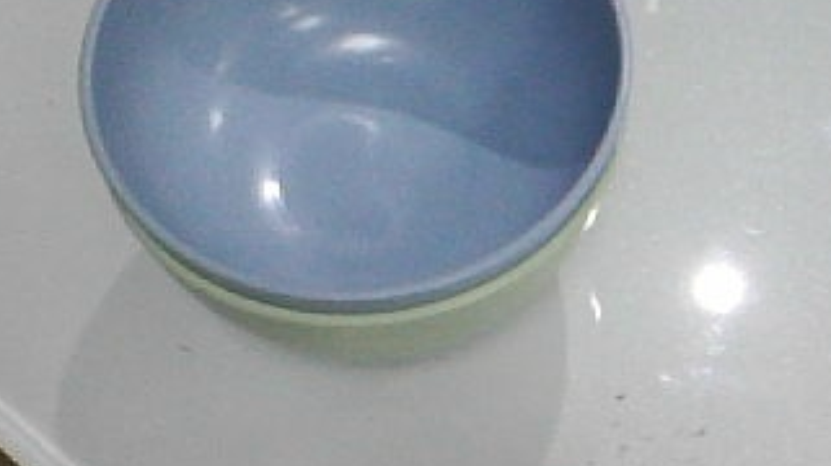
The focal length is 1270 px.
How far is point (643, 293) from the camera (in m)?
0.361
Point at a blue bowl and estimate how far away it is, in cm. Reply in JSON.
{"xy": [355, 60], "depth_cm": 36.8}
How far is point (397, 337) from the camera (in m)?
0.299
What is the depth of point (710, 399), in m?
0.344
